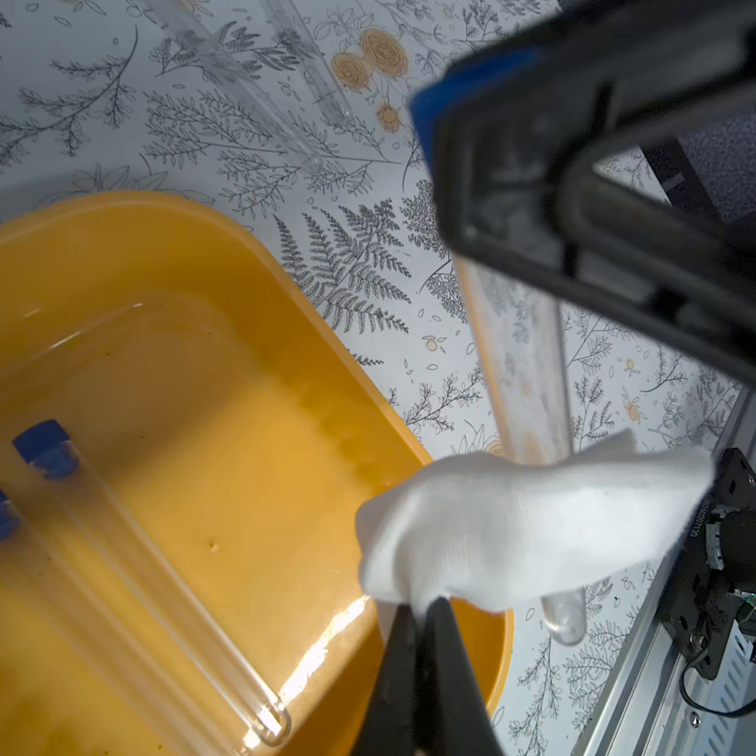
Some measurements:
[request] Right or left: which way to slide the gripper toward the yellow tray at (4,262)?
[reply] left
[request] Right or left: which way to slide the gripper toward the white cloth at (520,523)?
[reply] right
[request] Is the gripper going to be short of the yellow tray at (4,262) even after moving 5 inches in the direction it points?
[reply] nope
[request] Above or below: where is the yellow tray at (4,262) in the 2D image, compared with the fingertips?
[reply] above
